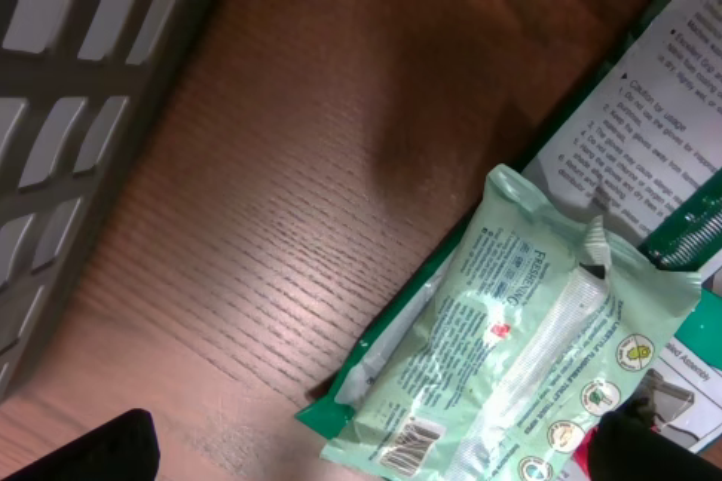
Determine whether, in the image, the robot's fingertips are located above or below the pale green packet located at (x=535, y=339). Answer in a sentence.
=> The robot's fingertips appear below the pale green packet located at (x=535, y=339) in the image.
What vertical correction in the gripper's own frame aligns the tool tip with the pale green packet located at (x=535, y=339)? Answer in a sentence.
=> Shift 2 centimeters down.
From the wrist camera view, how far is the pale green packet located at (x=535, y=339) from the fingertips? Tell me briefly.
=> 9 centimeters in a straight line.
